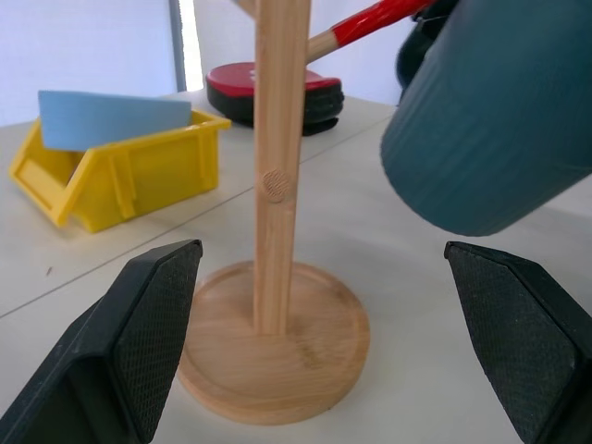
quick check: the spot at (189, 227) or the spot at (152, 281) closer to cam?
The spot at (152, 281)

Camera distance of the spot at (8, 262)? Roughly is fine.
279 millimeters

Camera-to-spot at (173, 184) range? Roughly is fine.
357 millimeters

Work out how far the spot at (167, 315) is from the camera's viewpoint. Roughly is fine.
77 millimeters

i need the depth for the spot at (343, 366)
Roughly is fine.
210 millimeters

